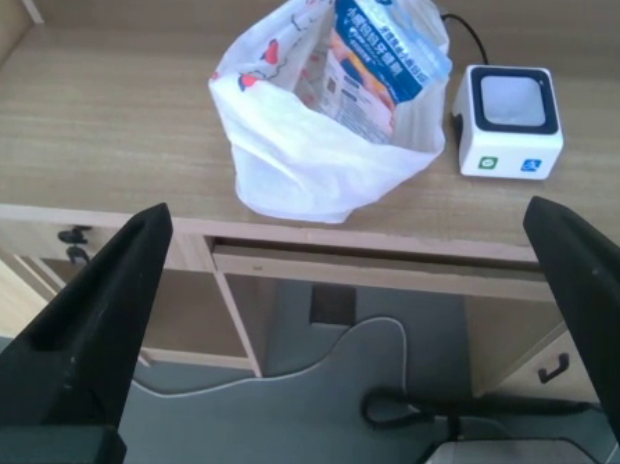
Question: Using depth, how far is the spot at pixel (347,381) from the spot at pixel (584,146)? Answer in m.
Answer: 0.74 m.

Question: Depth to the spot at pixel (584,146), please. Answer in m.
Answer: 0.54 m.

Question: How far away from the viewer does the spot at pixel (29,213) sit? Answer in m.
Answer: 0.49 m.

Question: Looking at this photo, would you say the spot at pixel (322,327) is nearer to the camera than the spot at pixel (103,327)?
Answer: Nope.

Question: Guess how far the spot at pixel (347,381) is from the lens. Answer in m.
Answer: 1.08 m.

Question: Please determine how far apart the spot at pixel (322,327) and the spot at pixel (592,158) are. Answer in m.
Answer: 0.76 m.

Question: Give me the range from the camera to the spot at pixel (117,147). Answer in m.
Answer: 0.53 m.

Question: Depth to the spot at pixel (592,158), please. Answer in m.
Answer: 0.53 m.

